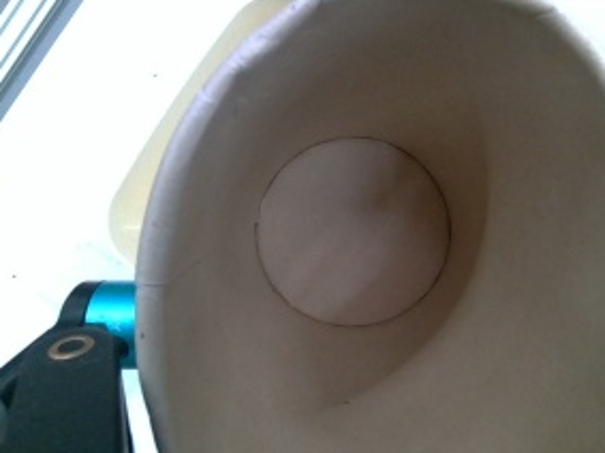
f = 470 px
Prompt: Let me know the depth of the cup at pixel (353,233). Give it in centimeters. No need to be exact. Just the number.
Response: 17

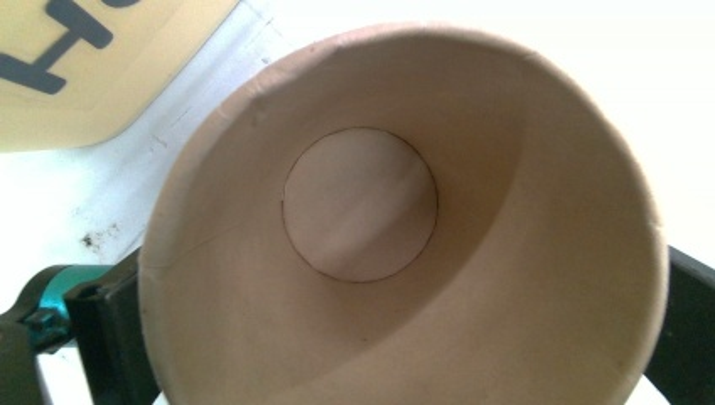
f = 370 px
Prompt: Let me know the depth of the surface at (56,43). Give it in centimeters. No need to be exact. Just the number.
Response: 7

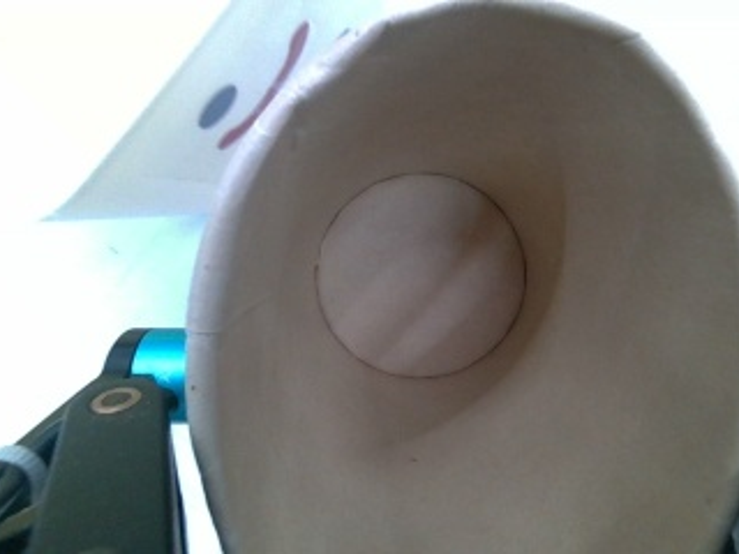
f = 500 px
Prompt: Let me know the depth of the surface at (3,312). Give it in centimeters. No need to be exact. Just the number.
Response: 25

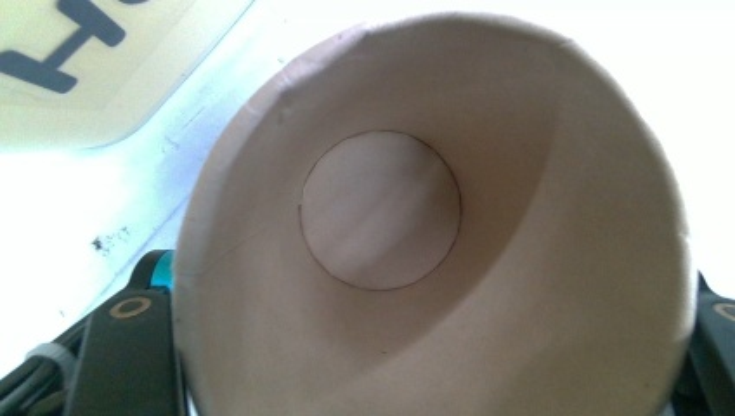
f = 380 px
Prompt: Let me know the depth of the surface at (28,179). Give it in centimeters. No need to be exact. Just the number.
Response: 12

